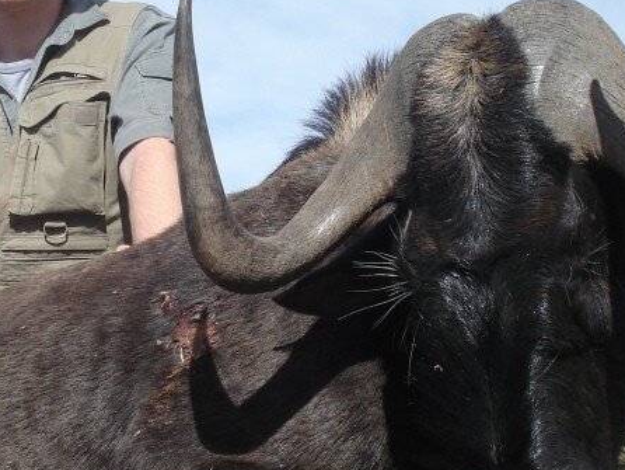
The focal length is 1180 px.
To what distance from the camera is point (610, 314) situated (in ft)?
10.6

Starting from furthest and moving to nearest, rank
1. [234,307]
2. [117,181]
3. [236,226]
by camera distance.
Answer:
[117,181], [234,307], [236,226]

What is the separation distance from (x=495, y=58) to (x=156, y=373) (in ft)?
4.83

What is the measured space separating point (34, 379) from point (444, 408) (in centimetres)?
159

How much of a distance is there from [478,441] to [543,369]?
27 cm

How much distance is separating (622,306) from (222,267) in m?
1.10

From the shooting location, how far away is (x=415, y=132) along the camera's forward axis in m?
3.38

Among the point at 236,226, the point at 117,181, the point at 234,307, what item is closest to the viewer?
the point at 236,226

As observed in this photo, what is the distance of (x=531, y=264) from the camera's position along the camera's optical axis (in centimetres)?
309

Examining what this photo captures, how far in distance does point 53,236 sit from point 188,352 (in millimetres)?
1927

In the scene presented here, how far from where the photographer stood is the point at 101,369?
4032 mm

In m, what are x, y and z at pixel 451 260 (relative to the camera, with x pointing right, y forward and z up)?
(0.36, 3.15, -0.06)

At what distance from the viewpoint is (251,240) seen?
3.22 meters

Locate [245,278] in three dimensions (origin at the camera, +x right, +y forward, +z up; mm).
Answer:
(-184, 3240, -119)

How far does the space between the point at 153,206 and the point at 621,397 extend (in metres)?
2.31

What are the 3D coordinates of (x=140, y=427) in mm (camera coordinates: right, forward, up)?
(-555, 3792, -621)

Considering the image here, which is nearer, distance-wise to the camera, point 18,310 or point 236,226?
point 236,226

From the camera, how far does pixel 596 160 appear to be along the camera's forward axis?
127 inches

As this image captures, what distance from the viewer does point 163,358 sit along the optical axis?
3.87 m

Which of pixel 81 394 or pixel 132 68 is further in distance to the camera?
pixel 132 68

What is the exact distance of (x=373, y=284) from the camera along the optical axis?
3646mm

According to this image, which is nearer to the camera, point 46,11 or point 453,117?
point 453,117

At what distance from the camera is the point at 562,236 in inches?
123
